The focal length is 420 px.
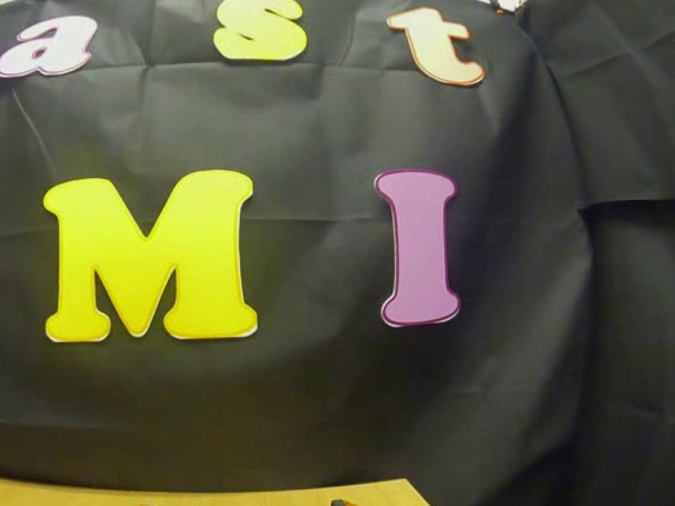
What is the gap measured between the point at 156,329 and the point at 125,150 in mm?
375

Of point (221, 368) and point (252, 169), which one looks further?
point (252, 169)

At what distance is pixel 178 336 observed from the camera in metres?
0.62

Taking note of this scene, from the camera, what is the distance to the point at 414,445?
71.6 cm

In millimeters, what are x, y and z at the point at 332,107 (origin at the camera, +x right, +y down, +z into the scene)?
(3, -322, 766)

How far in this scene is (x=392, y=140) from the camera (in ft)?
2.53

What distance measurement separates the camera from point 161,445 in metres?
0.60

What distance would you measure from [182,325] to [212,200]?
0.24 m

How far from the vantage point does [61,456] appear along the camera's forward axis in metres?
0.54

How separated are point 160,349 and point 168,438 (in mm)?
188

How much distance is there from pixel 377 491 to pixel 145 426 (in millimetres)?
460

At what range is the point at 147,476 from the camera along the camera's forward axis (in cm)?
59.4

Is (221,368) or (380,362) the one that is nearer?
(221,368)

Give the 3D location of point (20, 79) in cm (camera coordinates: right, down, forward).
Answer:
(-62.7, -47.5, 62.1)

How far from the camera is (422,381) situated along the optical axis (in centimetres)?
72.0

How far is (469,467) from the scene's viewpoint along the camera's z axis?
72.0cm

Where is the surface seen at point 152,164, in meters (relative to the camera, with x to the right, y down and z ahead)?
(-0.313, -0.189, 0.665)

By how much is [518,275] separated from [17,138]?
1030 millimetres

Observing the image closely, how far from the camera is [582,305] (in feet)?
2.55

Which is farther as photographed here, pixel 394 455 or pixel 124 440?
pixel 394 455

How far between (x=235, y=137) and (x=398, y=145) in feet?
0.99
